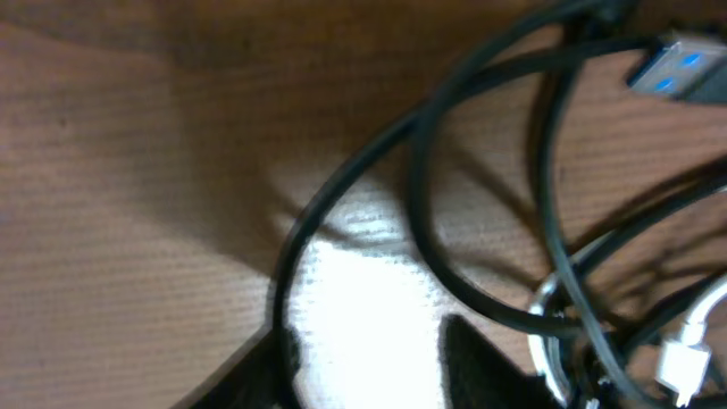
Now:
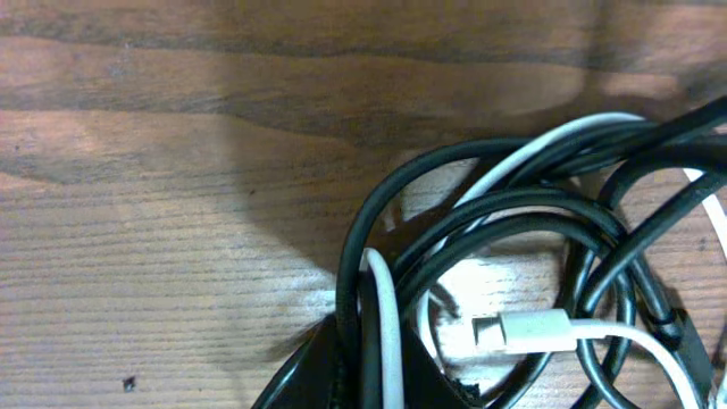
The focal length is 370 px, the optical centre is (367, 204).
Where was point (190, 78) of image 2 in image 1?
out of view
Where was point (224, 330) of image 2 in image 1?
[57, 286]
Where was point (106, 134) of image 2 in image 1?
out of view
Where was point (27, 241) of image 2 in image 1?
out of view
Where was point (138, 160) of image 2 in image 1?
out of view
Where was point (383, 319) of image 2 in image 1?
moved
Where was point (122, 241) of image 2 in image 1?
out of view
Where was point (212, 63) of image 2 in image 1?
out of view
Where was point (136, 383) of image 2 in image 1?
out of view
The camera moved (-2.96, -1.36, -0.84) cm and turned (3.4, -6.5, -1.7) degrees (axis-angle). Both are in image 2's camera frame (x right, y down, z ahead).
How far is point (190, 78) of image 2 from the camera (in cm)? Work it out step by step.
Same point in image 1: out of view, so can't triangulate
Depth ≈ 9.1 cm
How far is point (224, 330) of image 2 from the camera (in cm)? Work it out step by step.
Same point in image 1: (57, 286)
Lens distortion: small
Corrected for the turn = (57, 286) rotated by (-3.4, 6.5, 1.7) degrees = (117, 294)
Shift in x = 117 − 224 = -107 px
Pixels from centre = 117 − 367 = -250 px
Depth = (focal length × move right − pixels from centre × move ahead) ÷ shift = (370 × (-2.96) − (-250) × (-0.84)) ÷ (-107) = (-1095.2 − 210) ÷ (-107) = -1305.2 ÷ (-107) = 12.2 cm
